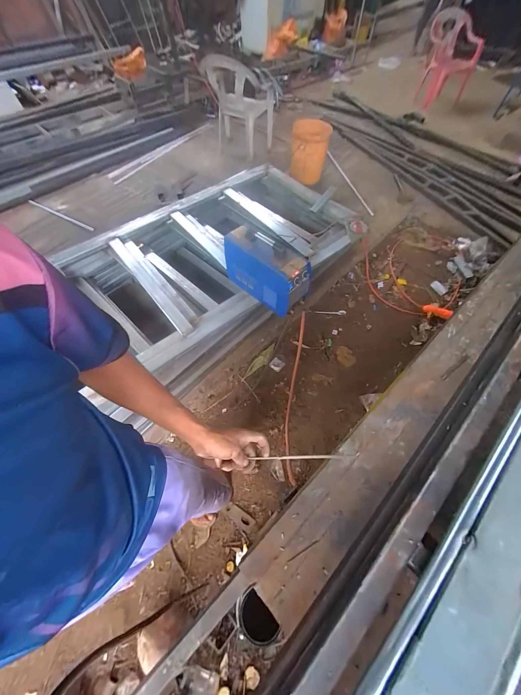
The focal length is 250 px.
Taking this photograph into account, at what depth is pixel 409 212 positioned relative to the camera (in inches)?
87.90

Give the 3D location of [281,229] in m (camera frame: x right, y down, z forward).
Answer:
(0.124, -0.698, 1.505)

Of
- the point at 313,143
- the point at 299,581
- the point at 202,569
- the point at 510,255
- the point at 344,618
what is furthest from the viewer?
the point at 313,143

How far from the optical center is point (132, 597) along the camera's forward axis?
108.2cm

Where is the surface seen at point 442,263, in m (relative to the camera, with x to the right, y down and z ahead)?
(1.365, -0.632, 1.914)

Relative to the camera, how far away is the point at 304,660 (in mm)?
385

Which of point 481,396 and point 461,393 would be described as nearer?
point 481,396

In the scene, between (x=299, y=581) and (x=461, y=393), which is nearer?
(x=299, y=581)

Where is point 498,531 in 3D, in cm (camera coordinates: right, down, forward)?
(39.5, 30.5, 42.2)

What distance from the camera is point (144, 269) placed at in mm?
1306

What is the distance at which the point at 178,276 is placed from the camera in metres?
1.338

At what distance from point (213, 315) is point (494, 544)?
1.063m

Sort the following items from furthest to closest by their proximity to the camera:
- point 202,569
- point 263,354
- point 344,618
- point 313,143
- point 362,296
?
point 313,143 > point 362,296 > point 263,354 > point 202,569 > point 344,618

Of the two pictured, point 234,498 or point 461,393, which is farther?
point 234,498

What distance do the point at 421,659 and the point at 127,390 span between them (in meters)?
0.568

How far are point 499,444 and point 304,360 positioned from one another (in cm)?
109.6

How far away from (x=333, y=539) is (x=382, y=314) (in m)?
1.529

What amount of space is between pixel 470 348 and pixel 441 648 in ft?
2.349

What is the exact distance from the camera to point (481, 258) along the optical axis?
6.080 ft

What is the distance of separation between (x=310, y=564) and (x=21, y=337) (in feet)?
2.092

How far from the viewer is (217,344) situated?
4.034ft

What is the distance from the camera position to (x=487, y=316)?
0.842 metres

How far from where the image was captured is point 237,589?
50.5 centimetres
